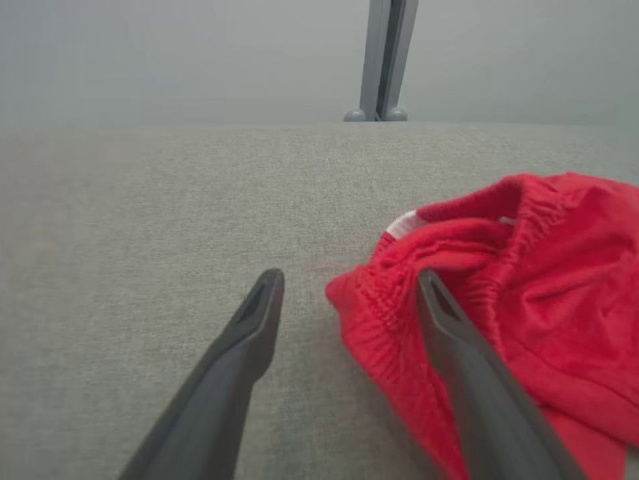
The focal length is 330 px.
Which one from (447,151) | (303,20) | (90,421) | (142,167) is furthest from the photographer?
(303,20)

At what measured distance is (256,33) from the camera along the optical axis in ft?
1.569

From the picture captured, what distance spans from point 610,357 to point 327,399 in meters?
0.111

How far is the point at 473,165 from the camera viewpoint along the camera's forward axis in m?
0.247

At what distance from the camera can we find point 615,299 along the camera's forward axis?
114 mm

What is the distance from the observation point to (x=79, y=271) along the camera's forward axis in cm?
17.6

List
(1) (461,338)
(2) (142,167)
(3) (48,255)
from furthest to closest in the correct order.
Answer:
(2) (142,167) > (3) (48,255) > (1) (461,338)

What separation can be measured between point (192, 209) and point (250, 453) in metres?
0.141

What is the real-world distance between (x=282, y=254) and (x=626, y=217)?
0.150 metres

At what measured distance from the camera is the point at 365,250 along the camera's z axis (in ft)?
0.602

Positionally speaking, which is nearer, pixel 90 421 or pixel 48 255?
pixel 90 421

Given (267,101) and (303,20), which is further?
(267,101)

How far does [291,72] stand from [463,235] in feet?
1.615

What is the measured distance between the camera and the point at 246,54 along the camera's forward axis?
19.61 inches

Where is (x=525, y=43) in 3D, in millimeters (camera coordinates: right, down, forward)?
(329, -316, 497)

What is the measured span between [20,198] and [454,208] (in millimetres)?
264

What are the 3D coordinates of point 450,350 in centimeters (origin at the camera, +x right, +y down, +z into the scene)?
(3.0, 2.5, 7.1)

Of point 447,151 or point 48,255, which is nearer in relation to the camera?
point 48,255

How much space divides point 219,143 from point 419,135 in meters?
0.167

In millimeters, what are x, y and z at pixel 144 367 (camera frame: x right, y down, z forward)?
(-73, 53, 142)

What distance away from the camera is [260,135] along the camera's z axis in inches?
11.03

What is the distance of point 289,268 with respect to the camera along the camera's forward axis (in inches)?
6.89

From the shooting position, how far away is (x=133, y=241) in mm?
190
